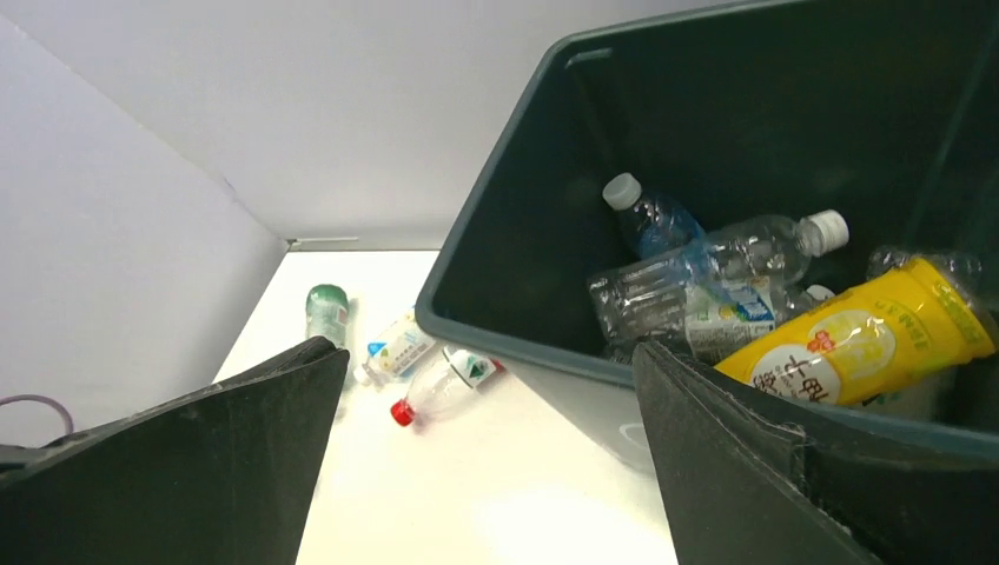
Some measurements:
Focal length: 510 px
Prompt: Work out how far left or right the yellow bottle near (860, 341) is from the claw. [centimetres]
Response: right 22.0 centimeters

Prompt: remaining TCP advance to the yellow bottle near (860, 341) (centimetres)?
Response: 8.3 centimeters

